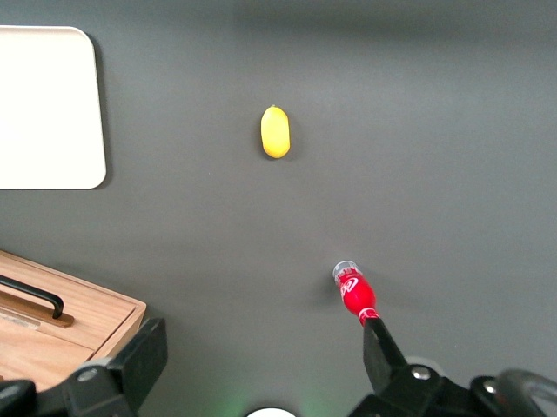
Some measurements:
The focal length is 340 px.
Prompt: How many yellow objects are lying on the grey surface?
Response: There is one yellow object on the grey surface.

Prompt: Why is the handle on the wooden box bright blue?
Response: The handle on the wooden box is actually black, not bright blue.

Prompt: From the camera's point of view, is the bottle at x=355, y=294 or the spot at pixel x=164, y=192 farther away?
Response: spot at pixel x=164, y=192

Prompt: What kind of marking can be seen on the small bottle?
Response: It has white lettering on a red background.

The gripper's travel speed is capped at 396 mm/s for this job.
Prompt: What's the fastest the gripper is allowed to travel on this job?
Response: The gripper may travel at up to 396 mm/s.

